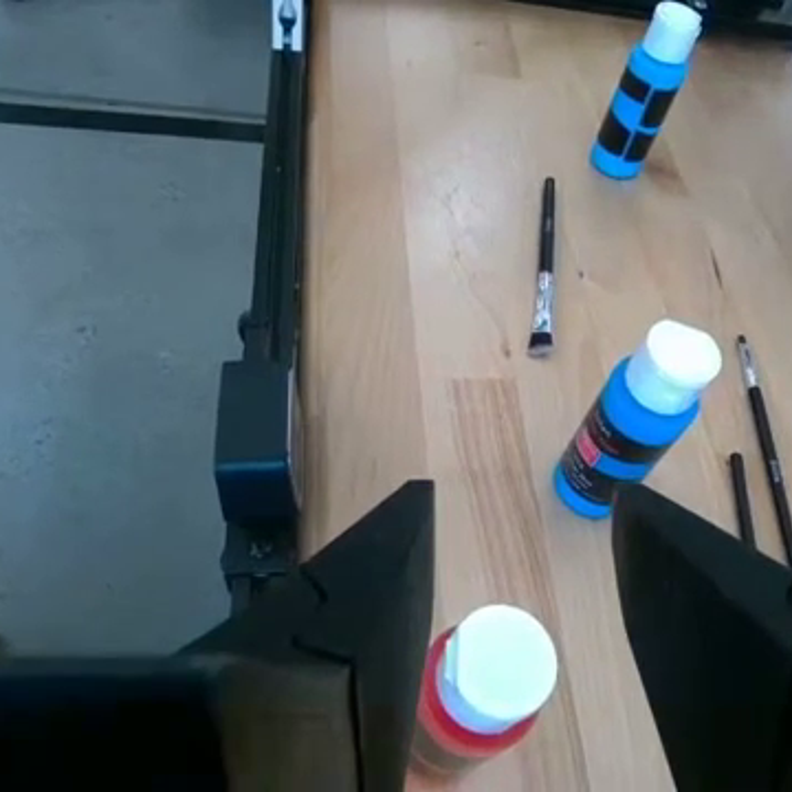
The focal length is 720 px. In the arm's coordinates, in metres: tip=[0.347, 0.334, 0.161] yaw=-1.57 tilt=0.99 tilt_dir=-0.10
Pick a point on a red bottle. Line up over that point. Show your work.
Red bottle: pixel (480, 685)
Spot straight below the gripper: (463, 651)
Offset right in the picture ≈ 0.005 m
Offset up in the picture ≈ -0.007 m
Picture right, in the arm's axes = (cos(yaw), sin(yaw)) = (cos(-1.57), sin(-1.57)) = (0.001, -1.000)
Picture up, in the arm's axes = (-sin(yaw), cos(yaw)) = (1.000, 0.001)
Move = offset right × picture right + offset up × picture up = 0.005 × (0.001, -1.000) + (-0.007) × (1.000, 0.001) = (-0.007, -0.005) m
Goal = tip + move = (0.347, 0.334) + (-0.007, -0.005) = (0.340, 0.329) m
Length of the move = √((-0.007)² + (-0.005)²) = 0.009 m
Lined up before moving (within 0.02 m)? 0.009 < 0.02, so yes
